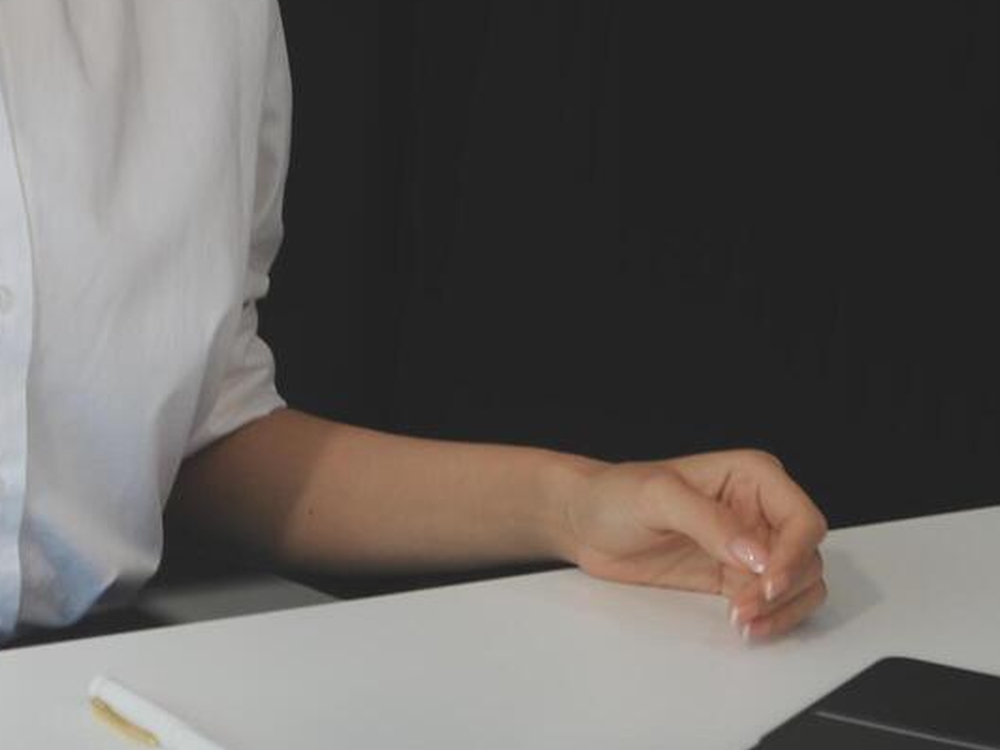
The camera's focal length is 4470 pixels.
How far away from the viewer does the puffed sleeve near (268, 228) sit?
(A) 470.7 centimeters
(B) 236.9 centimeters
(B)

